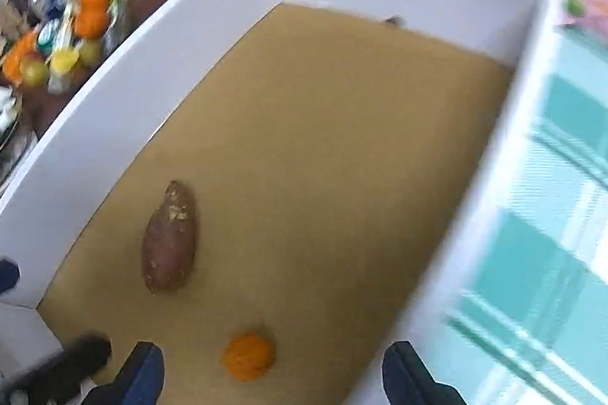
(1) How far is the teal checked cloth from me, looking through this camera? I need it in inches. Reply in plain English.
Solution: Somewhere near 8.0 inches.
(2) what depth is the brown fruit at (x=172, y=228) at
I need it in inches. Reply in plain English.
Solution: Somewhere near 11.0 inches.
(3) Give me a length estimate for the brown fruit at (x=172, y=228). I need it in inches. Reply in plain English.
Solution: Roughly 3.5 inches at its longest.
(4) how far between the teal checked cloth at (x=576, y=330) and the brown fruit at (x=172, y=228)
I need it in inches. Reply in plain English.
Solution: Estimated: 12.1 inches.
